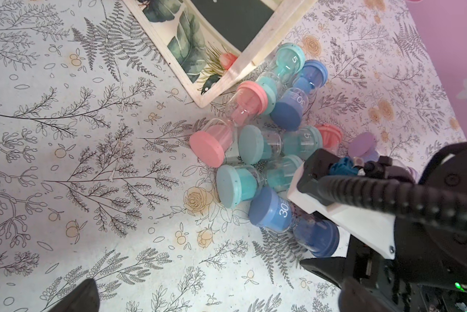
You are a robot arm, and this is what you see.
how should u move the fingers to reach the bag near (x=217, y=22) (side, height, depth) left 0.5cm, then up 8.2cm, then forward 20.1cm
